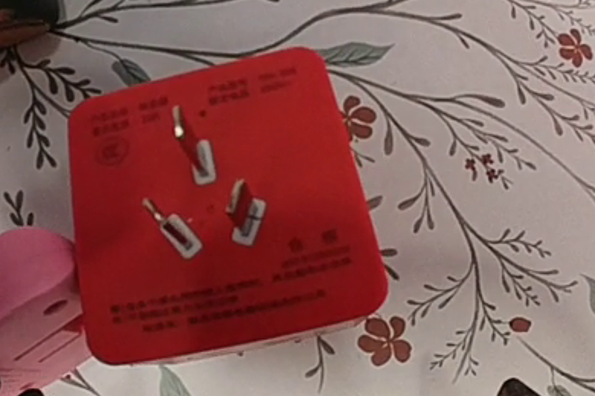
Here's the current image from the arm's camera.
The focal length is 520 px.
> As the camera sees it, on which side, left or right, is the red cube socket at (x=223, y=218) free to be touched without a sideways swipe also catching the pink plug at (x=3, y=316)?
Right
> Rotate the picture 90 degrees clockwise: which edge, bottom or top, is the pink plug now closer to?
Top
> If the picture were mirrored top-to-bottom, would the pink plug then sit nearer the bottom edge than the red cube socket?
No
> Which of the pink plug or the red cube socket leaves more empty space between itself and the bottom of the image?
The red cube socket
